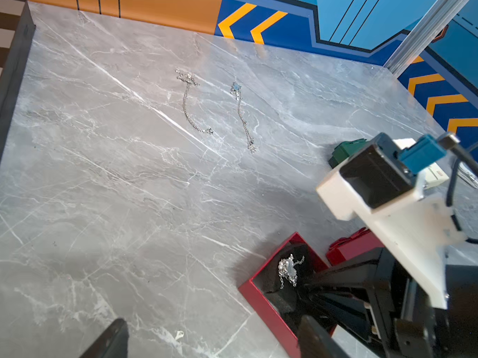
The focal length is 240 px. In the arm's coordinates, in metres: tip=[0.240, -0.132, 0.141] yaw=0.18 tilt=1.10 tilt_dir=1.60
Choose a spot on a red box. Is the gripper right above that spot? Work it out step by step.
Red box: at (256, 298)
Spot straight below the gripper: (170, 352)
Gap right in the image ≈ 0.074 m
Gap up in the image ≈ 0.040 m
Image right, in the arm's axes = (cos(yaw), sin(yaw)) = (cos(0.18), sin(0.18)) = (0.984, 0.179)
Image up, in the arm's axes = (-sin(yaw), cos(yaw)) = (-0.179, 0.984)
Move = gap right × image right + gap up × image up = 0.074 × (0.984, 0.179) + 0.040 × (-0.179, 0.984) = (0.066, 0.053) m
Goal = tip + move = (0.240, -0.132) + (0.066, 0.053) = (0.306, -0.079) m
Length of the move = √(0.066² + 0.053²) = 0.085 m
Lined up (within 0.02 m)? 0.085 ≥ 0.02, so no
